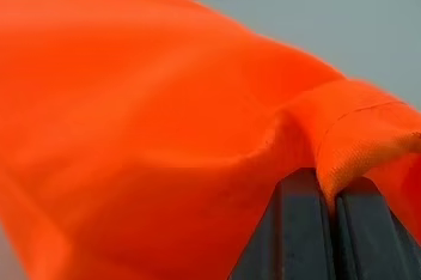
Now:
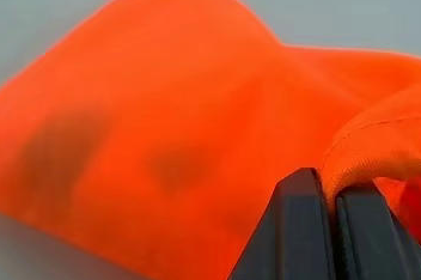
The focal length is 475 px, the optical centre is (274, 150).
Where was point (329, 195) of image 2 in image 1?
on the gripper
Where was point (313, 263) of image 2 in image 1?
on the gripper
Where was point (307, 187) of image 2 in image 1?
on the gripper
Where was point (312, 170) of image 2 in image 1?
on the gripper
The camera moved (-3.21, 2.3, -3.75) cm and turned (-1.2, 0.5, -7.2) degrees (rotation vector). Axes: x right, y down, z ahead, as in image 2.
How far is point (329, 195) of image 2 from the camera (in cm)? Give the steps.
In image 1: it moves with the camera, so can't triangulate
Estimated depth ≈ 8.0 cm
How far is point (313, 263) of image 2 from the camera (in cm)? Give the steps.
In image 1: it moves with the camera, so can't triangulate
Estimated depth ≈ 6.4 cm
